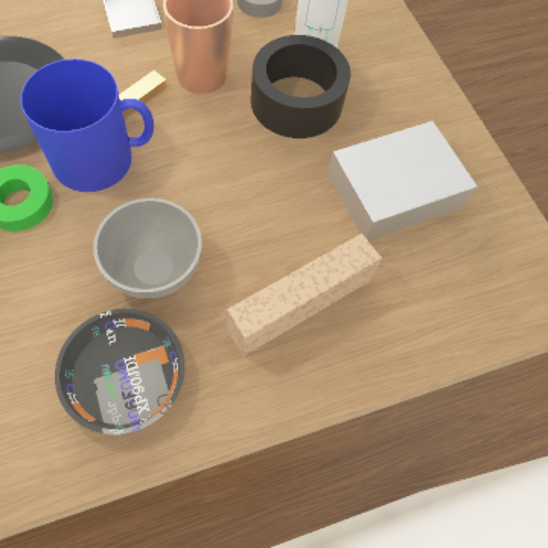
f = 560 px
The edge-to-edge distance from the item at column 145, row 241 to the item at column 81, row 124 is 6 cm.
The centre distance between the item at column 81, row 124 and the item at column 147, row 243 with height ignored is 15 cm.
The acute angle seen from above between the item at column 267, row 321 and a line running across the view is 33 degrees.
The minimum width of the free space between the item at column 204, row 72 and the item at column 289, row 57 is 3 cm.
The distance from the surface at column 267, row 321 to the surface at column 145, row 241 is 16 cm.
